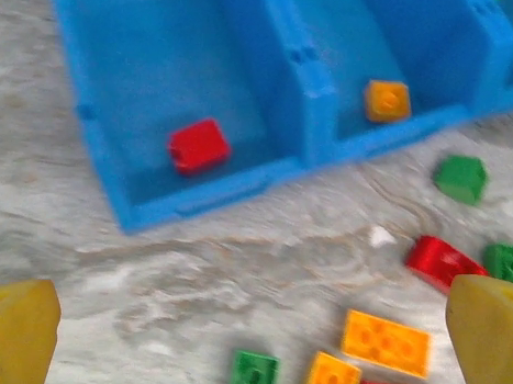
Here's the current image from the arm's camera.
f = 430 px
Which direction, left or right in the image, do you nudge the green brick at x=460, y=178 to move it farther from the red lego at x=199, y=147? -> Right.
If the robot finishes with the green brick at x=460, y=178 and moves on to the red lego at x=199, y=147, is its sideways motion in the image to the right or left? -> Left.
